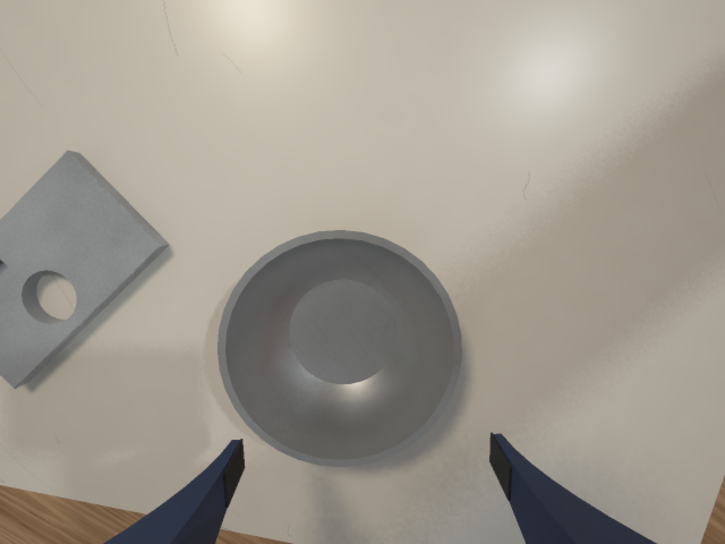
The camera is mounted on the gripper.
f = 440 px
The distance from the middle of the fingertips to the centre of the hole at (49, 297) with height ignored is 14 cm.
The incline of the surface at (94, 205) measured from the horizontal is 0°.
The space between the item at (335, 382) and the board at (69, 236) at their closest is 4 cm.
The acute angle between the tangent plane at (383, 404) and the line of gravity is 40°.
